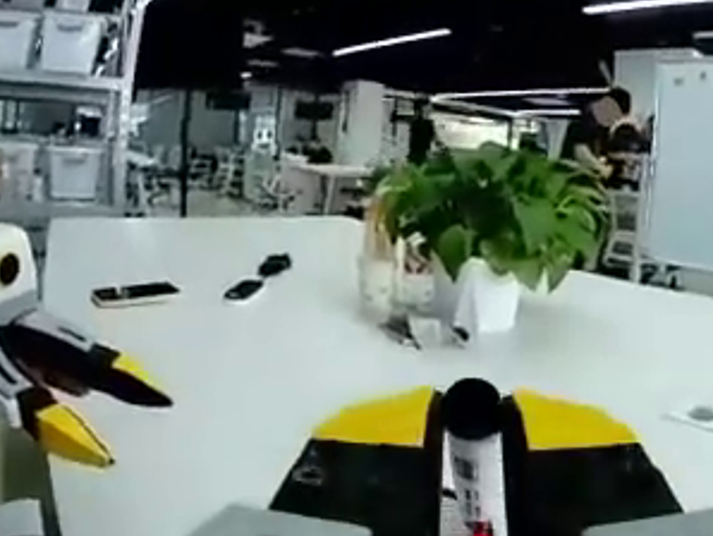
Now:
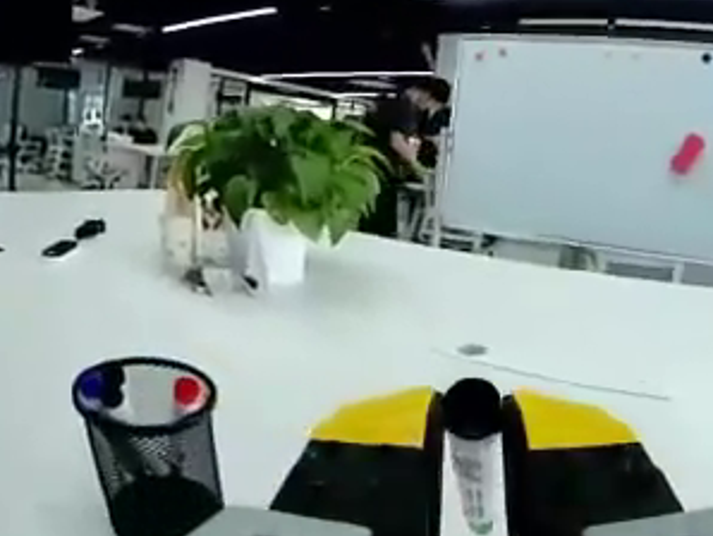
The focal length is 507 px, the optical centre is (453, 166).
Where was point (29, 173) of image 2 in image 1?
[200, 189]
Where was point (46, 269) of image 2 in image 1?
[230, 314]
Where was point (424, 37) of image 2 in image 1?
[601, 54]
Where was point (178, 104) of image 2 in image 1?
[352, 124]
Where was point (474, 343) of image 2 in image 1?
[702, 404]
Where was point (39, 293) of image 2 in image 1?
[224, 345]
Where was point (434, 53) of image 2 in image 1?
[611, 70]
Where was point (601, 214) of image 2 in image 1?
out of view
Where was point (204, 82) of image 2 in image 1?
[378, 102]
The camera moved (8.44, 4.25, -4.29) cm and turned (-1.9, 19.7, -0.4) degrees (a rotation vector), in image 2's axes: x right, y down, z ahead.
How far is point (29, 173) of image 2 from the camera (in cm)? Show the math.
Same point in image 1: (200, 189)
Lens distortion: too large to triangulate
Depth ≈ 417.4 cm
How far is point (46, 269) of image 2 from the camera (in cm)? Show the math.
Same point in image 1: (230, 314)
Lens distortion: too large to triangulate
Depth ≈ 63.3 cm
